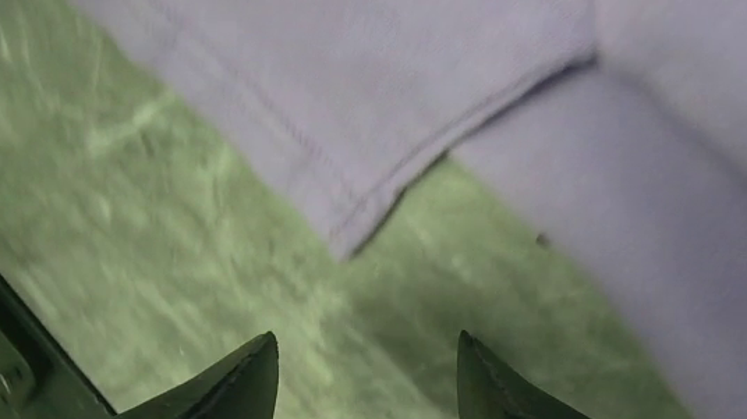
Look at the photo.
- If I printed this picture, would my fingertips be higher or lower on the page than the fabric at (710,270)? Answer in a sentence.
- The fingertips are lower in the picture.
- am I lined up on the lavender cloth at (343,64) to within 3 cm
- No.
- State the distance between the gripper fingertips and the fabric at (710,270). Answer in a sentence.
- Measured at the fingertips, my distance to the fabric at (710,270) is 8.4 cm.
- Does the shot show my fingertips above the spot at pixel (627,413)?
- Yes.
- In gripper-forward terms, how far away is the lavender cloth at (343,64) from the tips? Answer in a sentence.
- Ignoring sideways offset, the lavender cloth at (343,64) is ahead of the fingertips along the gripper's pointing direction by 4.5 cm.
